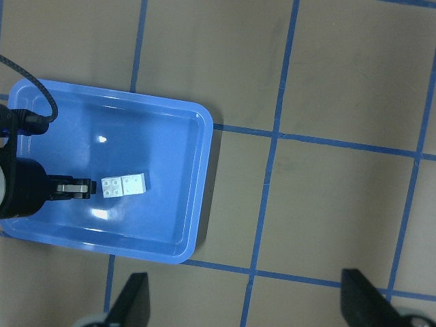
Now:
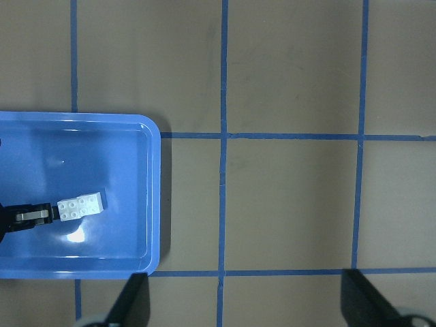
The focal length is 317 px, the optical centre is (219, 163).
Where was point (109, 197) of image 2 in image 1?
[153, 179]
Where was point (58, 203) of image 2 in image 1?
[103, 179]
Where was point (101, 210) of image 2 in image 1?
[143, 191]
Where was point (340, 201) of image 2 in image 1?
[386, 219]
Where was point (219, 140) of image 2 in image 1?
[269, 138]
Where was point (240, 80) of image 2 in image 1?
[300, 80]
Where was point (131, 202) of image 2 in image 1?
[173, 188]
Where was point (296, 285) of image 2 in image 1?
[326, 297]
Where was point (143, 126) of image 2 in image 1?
[198, 115]
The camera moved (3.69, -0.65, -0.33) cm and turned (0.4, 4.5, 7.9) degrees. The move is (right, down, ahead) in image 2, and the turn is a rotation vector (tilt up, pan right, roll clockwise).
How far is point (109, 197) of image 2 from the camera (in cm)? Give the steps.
Same point in image 1: (153, 179)
Lens distortion: small
With the camera's turn undone = (153, 179) rotated by (-0.4, -4.5, -7.9) degrees = (130, 192)
Shift in x = 130 − 109 = 21 px
Pixels from centre = 130 − 219 = -89 px
Depth = (focal length × move right − pixels from centre × move ahead) / shift = (317 × 3.69 − (-89) × (-0.33)) / 21 = (1169.73 − 29.37) / 21 = 1140.36 / 21 = 54.3 cm
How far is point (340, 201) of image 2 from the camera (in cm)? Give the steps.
Same point in image 1: (386, 219)
Lens distortion: small
With the camera's turn undone = (386, 219) rotated by (-0.4, -4.5, -7.9) degrees = (362, 198)
Shift in x = 362 − 340 = 22 px
Pixels from centre = 362 − 219 = 143 px
Depth = (focal length × move right − pixels from centre × move ahead) / shift = (317 × 3.69 − 143 × (-0.33)) / 22 = (1169.73 − (-47.19)) / 22 = 1216.92 / 22 = 55.3 cm
